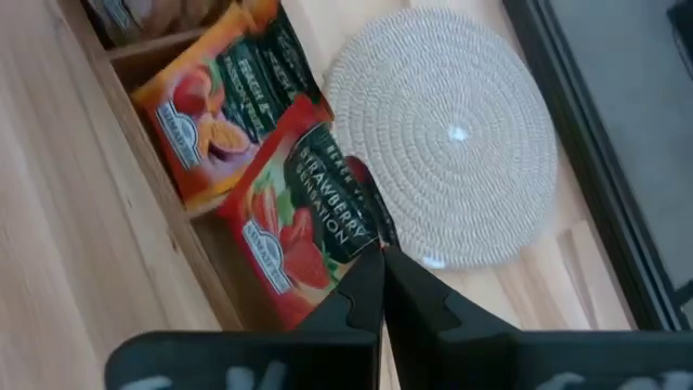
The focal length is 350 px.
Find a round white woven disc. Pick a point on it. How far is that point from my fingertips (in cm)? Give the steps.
Where the fingertips would meet: pixel (381, 257), depth ≈ 10.9 cm
Round white woven disc: pixel (444, 120), depth ≈ 25.3 cm
Forward = object depth - fingertip depth = 25.3 - 10.9 = 14.4 cm
Right of the fingertips ≈ 6.0 cm
Down from the fingertips ≈ -7.4 cm
Straight-line distance = √(forward² + right² + down²) = √(14.4² + 6.0² + (-7.4)²) = 17.3 cm
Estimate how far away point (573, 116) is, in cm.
28.6
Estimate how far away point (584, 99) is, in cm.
29.1
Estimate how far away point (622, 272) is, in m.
0.29
